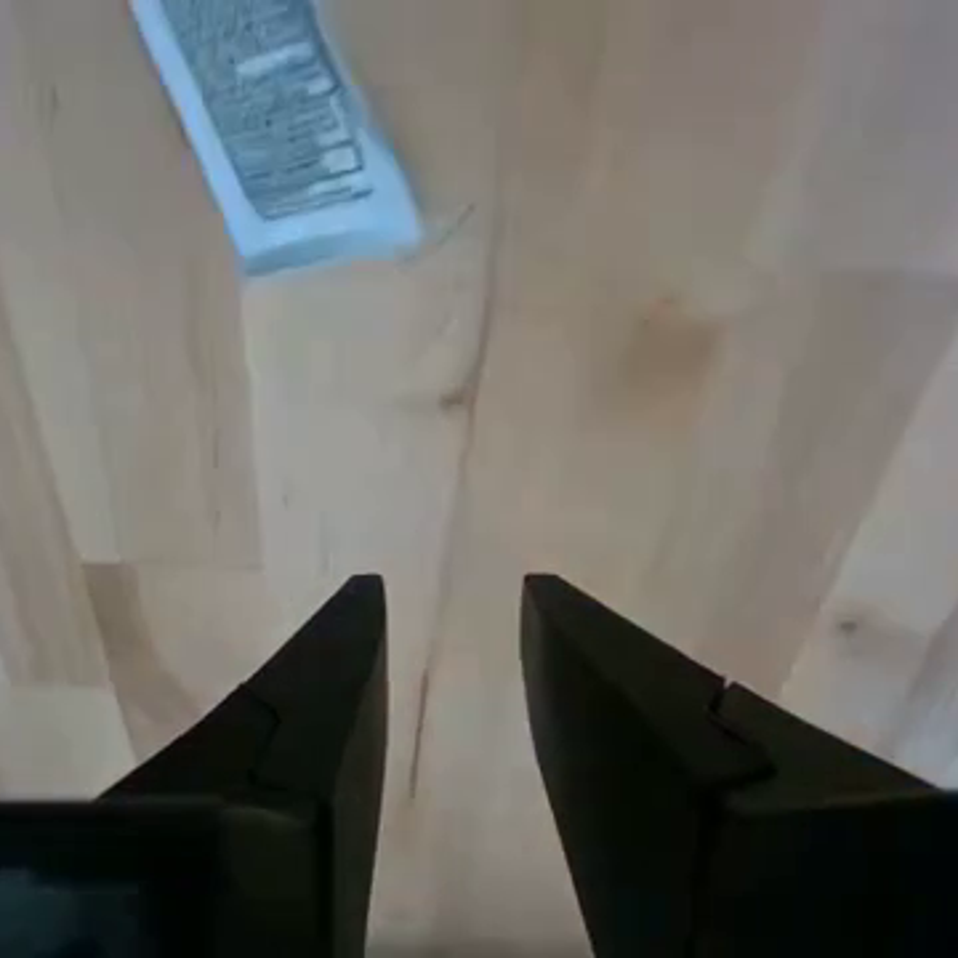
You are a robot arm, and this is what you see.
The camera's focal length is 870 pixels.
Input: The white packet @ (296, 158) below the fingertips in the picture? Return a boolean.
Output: False.
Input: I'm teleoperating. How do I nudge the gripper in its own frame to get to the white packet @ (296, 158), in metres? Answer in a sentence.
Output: It's 0.026 metres to the left, 0.055 metres up and 0.054 metres forward in the gripper's frame.
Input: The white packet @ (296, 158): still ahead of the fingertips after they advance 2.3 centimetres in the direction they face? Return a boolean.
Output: True
